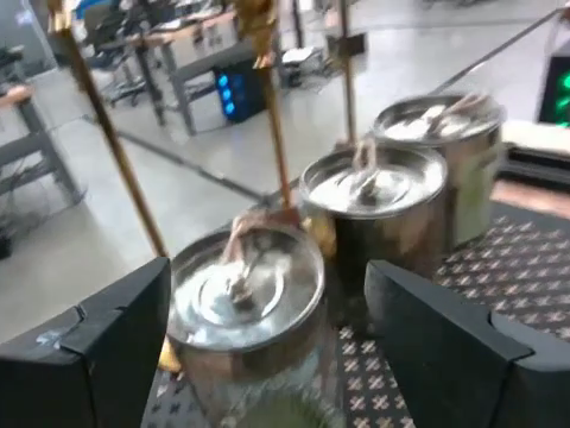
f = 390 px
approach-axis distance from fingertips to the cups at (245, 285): 4.9 cm
